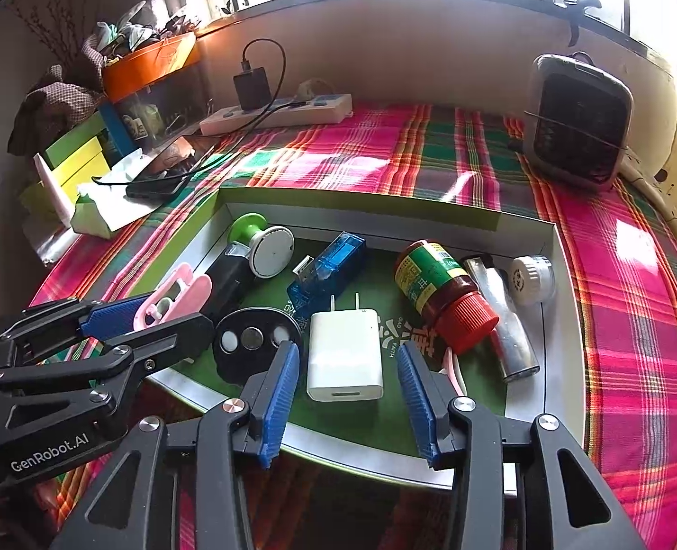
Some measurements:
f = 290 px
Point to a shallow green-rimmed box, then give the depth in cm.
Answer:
(566, 338), 10.7 cm
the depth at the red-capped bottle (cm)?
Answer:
~13.0 cm
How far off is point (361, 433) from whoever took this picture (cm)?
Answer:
~11.9 cm
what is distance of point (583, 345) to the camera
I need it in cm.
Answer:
~12.5 cm
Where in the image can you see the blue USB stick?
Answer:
(333, 269)
